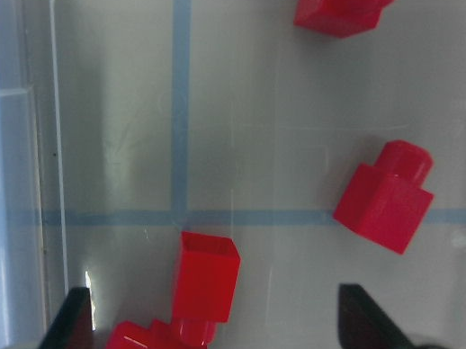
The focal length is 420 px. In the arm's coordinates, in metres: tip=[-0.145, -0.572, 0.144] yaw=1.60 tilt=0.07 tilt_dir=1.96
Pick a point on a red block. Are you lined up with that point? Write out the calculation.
Red block: at (205, 275)
Where the gripper would land: (187, 213)
Gap right in the picture ~ 0.007 m
Gap up in the picture ~ -0.028 m
Picture right, in the arm's axes = (cos(yaw), sin(yaw)) = (cos(1.60), sin(1.60)) = (-0.029, 1.000)
Picture up, in the arm's axes = (-sin(yaw), cos(yaw)) = (-1.000, -0.029)
Move = gap right * picture right + gap up * picture up = 0.007 * (-0.029, 1.000) + (-0.028) * (-1.000, -0.029) = (0.028, 0.008) m
New position = tip + move = (-0.145, -0.572) + (0.028, 0.008) = (-0.117, -0.564) m
Length of the move = sqrt(0.028**2 + 0.008**2) = 0.029 m
Lined up (within 0.02 m)? 0.029 >= 0.02, so no
